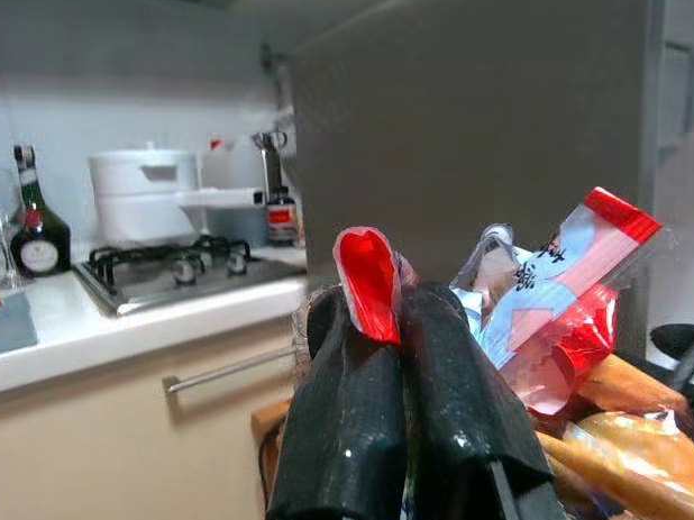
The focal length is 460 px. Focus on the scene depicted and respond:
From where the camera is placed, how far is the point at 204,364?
0.61 m

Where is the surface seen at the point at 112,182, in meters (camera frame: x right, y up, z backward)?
(-0.416, 0.138, -0.816)

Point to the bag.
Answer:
[564,315]

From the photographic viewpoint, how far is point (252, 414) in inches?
25.74

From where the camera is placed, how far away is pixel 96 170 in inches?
32.20

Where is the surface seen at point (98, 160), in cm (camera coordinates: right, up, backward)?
(-43.9, 17.6, -80.9)

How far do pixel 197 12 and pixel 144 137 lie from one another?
301 mm

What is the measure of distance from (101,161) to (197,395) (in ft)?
1.54

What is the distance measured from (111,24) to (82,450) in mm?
815

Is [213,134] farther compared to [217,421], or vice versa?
[213,134]

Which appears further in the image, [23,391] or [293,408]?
[23,391]

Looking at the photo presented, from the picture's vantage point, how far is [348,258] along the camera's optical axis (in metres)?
0.08

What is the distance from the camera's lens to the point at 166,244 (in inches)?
34.82

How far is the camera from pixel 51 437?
0.51 meters

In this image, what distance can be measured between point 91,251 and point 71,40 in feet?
1.37

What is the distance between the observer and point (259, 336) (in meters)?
0.65

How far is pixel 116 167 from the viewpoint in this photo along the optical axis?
0.81m
